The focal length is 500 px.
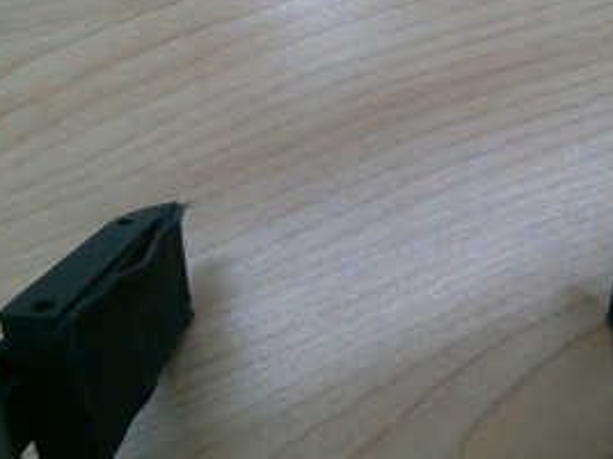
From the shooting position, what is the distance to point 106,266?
0.073 meters

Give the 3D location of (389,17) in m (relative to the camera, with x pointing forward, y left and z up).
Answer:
(0.134, -0.023, 0.058)

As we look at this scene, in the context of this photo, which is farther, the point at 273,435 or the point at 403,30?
the point at 403,30

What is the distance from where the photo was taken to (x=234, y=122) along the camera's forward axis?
0.404 ft

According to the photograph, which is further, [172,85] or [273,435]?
[172,85]

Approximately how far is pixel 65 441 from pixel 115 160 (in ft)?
0.233

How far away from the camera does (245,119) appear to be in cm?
12.3

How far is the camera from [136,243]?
3.12 inches

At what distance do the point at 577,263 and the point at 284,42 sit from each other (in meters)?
0.091

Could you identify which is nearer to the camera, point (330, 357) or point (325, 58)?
point (330, 357)

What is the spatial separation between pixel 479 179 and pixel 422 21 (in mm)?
51

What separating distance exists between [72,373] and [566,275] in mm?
91

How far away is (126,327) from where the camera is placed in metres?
0.074

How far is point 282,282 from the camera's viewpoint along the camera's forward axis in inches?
4.14

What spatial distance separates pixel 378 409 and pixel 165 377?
4.1 centimetres

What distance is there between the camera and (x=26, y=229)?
0.380ft

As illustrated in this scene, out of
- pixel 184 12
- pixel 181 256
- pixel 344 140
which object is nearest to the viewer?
pixel 181 256

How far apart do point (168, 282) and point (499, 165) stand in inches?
3.01

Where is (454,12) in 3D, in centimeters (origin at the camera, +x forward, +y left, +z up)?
(13.2, -4.1, 6.0)

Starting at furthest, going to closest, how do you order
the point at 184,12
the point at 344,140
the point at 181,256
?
the point at 184,12, the point at 344,140, the point at 181,256

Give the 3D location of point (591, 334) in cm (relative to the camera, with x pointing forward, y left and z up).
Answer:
(9.4, -5.7, -2.1)

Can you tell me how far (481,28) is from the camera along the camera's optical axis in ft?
0.423

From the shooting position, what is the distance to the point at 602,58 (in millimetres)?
122
